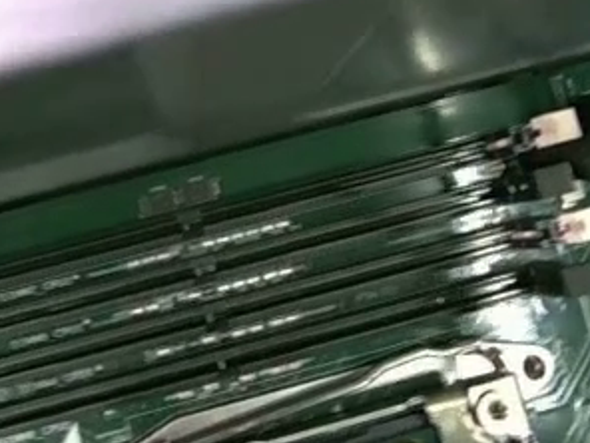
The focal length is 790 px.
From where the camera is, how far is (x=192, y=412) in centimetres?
17.3

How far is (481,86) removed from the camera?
182 mm

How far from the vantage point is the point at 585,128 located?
0.169 metres

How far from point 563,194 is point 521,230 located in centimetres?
1.5

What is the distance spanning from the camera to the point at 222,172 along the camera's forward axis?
0.576 ft

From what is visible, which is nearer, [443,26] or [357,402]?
[443,26]

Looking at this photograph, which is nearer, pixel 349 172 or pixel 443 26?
pixel 443 26

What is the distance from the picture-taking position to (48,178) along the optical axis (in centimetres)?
16.7

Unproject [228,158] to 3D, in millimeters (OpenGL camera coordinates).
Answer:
(-15, 14, -176)

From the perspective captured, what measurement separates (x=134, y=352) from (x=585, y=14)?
0.111 metres

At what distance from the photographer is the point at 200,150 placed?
17.4cm

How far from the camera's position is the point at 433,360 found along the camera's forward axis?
0.586 ft

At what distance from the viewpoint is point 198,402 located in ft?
0.568

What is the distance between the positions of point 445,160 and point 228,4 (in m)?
0.157

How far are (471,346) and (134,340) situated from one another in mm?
74

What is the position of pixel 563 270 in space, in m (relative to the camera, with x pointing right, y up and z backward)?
(0.054, -0.010, -0.167)

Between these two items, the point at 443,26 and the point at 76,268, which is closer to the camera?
the point at 443,26

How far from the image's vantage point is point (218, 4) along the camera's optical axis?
0.092 ft

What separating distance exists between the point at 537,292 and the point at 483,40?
0.065 meters

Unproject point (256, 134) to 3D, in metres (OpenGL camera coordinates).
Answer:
(-0.009, 0.019, -0.174)
